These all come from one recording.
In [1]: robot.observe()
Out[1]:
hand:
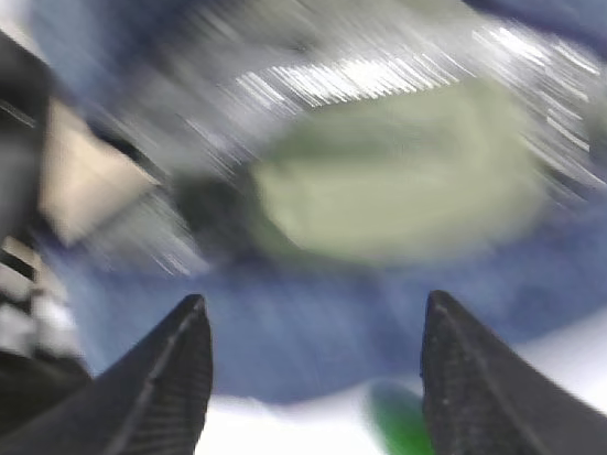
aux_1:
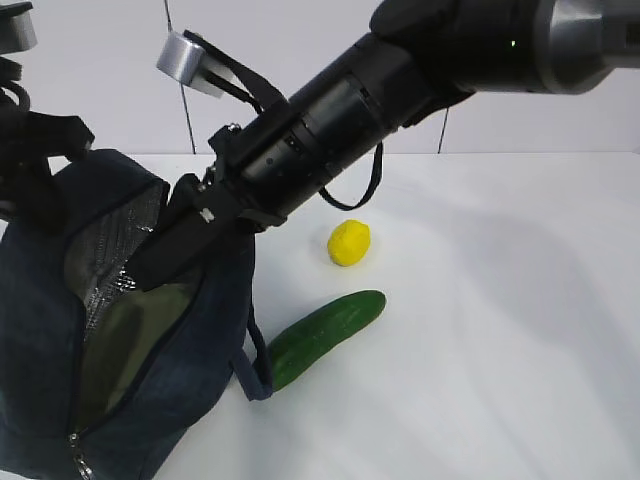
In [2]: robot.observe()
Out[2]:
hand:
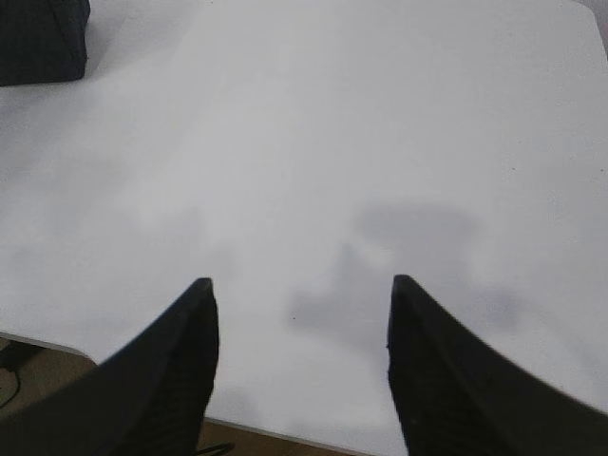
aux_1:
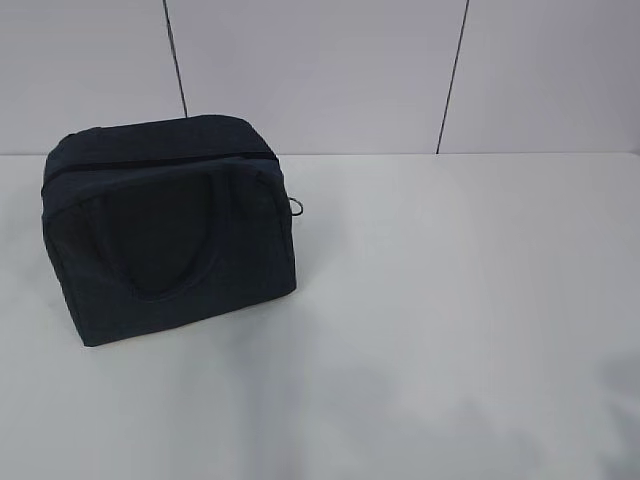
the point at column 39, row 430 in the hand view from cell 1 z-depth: 72 mm.
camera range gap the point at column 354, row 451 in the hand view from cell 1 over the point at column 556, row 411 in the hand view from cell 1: 253 mm.
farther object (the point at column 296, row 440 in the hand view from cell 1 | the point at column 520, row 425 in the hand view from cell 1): The point at column 296, row 440 in the hand view from cell 1.
